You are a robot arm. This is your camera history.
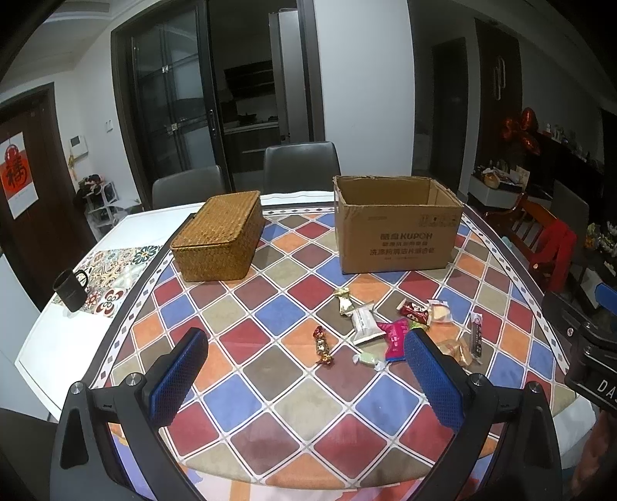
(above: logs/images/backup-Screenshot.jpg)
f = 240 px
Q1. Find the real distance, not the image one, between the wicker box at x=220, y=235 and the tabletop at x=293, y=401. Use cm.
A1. Roughly 32.9 centimetres.

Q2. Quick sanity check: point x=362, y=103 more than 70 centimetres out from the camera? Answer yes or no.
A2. Yes.

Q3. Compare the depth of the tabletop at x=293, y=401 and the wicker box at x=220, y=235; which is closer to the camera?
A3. The tabletop.

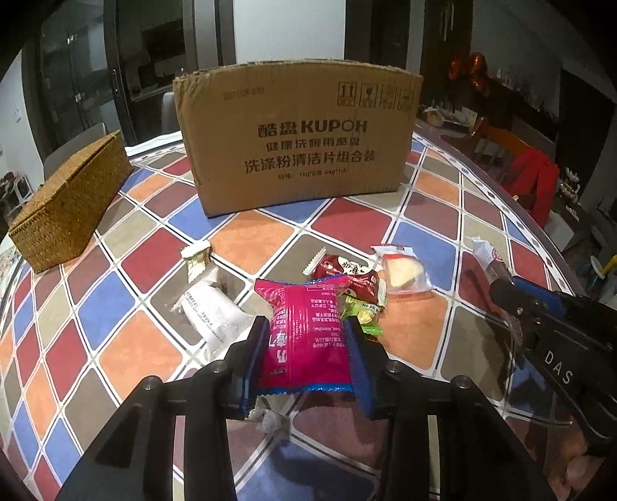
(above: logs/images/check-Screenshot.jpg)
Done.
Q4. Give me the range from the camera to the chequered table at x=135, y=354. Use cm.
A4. Roughly 14.0 centimetres.

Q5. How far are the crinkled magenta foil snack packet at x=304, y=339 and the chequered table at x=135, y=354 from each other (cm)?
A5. Roughly 14.4 centimetres.

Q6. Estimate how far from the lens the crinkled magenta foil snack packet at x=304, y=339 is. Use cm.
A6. Roughly 10.2 centimetres.

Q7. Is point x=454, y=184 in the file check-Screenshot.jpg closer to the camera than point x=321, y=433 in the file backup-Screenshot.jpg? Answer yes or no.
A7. No.

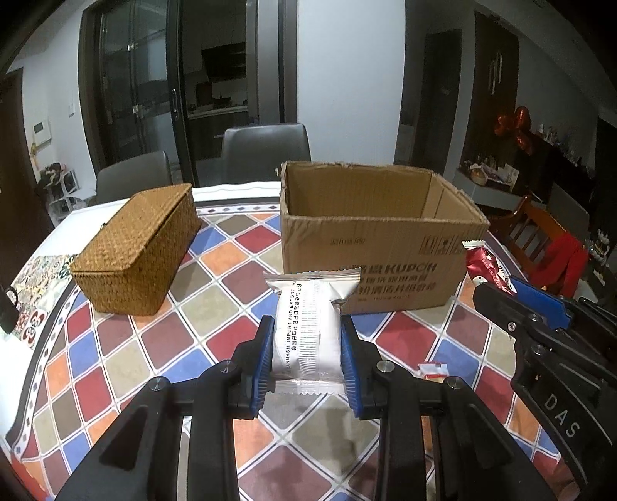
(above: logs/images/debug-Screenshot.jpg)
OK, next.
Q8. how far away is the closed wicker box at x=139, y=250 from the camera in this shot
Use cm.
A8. Roughly 25.7 centimetres.

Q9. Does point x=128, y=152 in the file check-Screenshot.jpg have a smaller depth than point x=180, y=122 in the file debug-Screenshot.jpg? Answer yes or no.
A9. Yes.

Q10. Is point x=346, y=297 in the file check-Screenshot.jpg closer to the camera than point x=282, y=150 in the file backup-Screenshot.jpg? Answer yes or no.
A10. Yes.

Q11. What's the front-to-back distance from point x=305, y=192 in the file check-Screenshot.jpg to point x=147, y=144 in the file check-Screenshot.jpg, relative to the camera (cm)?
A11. Roughly 22.4 centimetres.

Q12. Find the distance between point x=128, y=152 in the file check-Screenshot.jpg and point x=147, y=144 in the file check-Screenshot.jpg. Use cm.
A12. Roughly 6.1 centimetres.

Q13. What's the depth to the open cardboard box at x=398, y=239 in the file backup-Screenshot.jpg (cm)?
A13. Roughly 40.3 centimetres.

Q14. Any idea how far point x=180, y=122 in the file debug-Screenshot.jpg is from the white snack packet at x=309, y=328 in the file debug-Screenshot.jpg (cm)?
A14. Roughly 161.3 centimetres.

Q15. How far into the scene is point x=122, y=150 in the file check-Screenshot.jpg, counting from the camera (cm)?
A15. Roughly 31.3 centimetres.

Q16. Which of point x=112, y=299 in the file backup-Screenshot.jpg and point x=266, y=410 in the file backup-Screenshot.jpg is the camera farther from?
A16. Point x=112, y=299 in the file backup-Screenshot.jpg.

